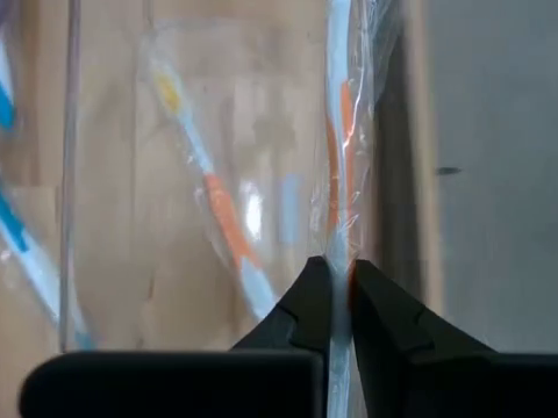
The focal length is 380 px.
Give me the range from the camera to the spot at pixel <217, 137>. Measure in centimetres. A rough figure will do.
About 23 cm
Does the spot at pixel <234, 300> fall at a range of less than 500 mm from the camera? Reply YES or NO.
YES
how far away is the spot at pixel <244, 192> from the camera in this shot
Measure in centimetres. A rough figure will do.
About 23 cm
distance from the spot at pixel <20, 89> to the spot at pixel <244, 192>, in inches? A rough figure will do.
About 5 in
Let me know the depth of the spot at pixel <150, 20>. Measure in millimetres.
About 226 mm
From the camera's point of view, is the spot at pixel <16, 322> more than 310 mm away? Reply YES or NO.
NO
